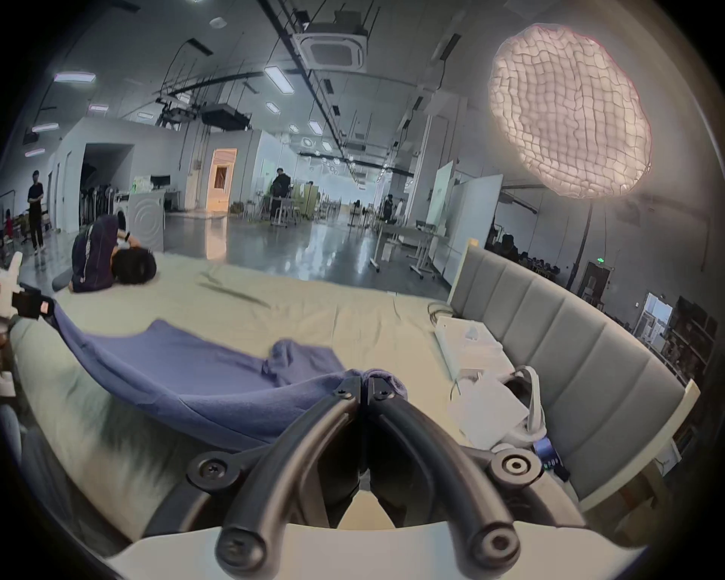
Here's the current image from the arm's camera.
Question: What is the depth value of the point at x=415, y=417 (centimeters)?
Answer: about 7.0 cm

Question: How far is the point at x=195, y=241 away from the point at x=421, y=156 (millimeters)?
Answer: about 5822 mm

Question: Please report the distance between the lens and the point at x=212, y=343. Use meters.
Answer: about 0.487 m

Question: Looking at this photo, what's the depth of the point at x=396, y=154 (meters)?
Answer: about 6.269 m

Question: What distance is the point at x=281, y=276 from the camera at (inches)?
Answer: about 40.3 in

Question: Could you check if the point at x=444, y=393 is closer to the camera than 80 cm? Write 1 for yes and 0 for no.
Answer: 1

